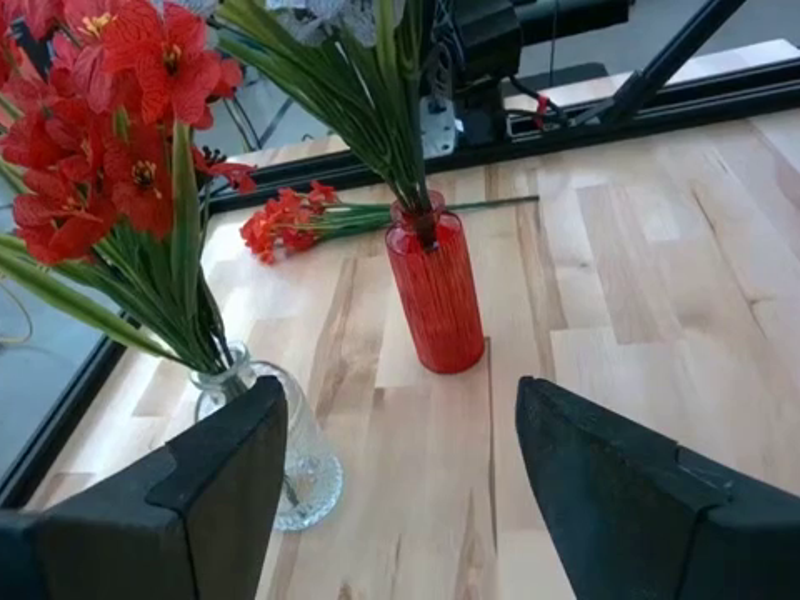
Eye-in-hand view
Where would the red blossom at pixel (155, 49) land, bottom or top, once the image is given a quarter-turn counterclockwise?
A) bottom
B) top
A

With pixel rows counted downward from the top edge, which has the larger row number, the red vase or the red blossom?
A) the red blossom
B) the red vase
B

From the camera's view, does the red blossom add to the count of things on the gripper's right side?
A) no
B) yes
A

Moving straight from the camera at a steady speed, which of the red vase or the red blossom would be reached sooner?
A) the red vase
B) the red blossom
B

